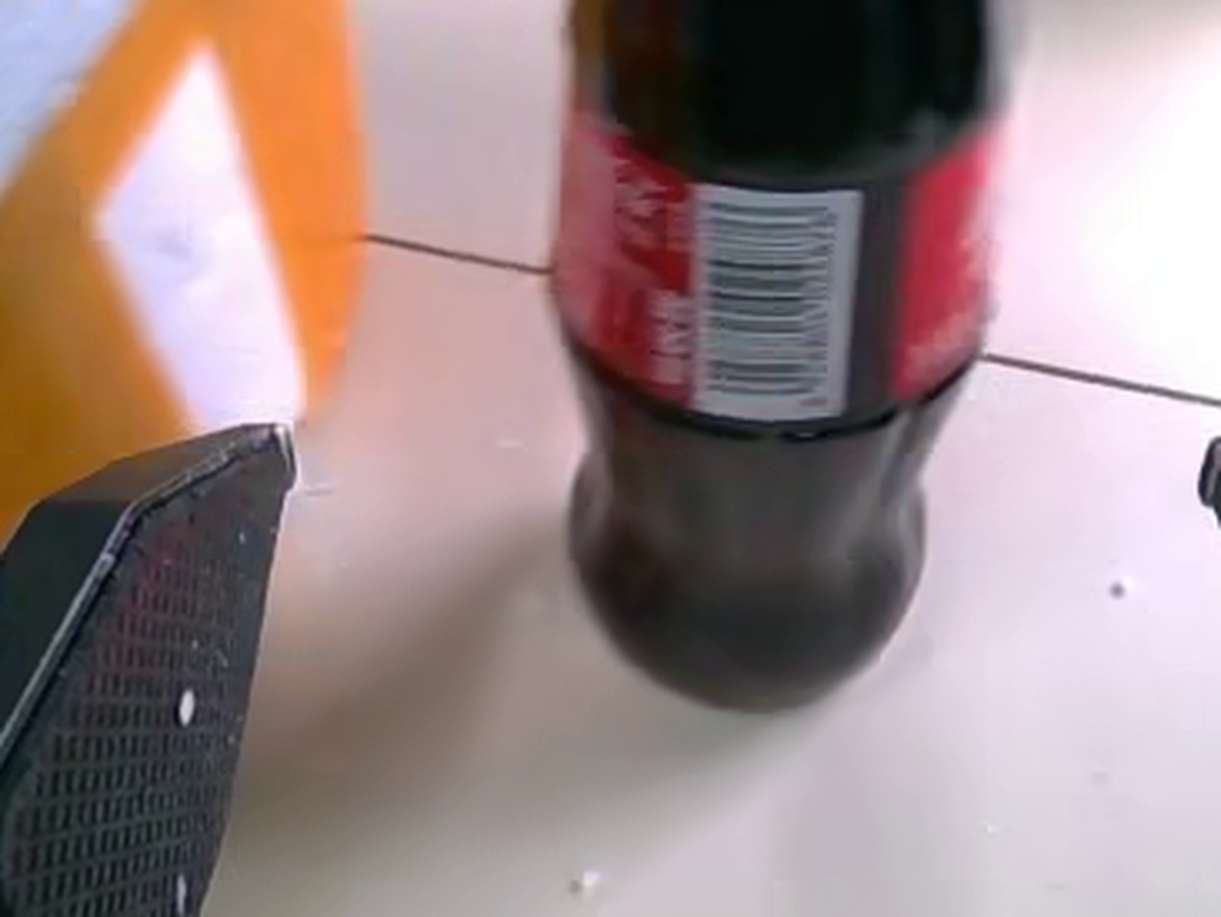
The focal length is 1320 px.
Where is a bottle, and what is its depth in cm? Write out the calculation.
Pixel: (772, 241)
Edges: (564, 139), (994, 162)
Apparent span = √((994 - 564)² + (162 - 139)²) = 431 px
Physical span ≈ 4.5 cm
Depth = focal length · physical span / apparent span = 1320 · 4.5 / 431 = 13.8 cm
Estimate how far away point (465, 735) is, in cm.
19.9
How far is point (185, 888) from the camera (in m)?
0.08
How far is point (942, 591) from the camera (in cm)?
20.7
